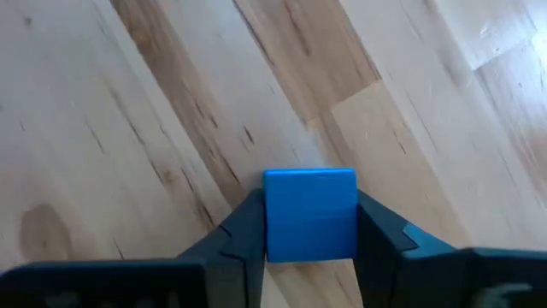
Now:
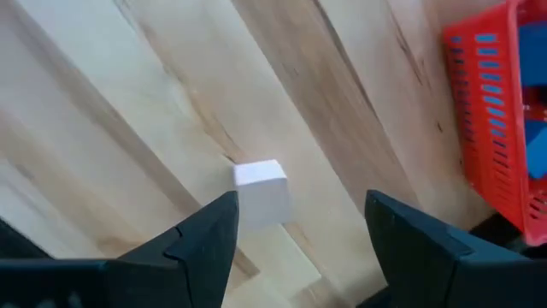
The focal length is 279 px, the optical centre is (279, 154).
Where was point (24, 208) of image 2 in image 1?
out of view
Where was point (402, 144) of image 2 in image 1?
out of view
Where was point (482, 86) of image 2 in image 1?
out of view
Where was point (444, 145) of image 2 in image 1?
out of view
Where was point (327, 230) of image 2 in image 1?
out of view
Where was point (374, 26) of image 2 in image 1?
out of view
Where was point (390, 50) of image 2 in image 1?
out of view
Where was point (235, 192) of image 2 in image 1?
on the gripper
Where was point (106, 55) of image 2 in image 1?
out of view
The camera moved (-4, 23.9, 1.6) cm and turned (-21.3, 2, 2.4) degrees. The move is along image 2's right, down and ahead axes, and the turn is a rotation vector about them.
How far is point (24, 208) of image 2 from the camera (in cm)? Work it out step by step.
In image 1: out of view, so can't triangulate
Depth ≈ 16.7 cm
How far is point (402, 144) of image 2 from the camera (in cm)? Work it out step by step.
In image 1: out of view, so can't triangulate
Depth ≈ 20.2 cm
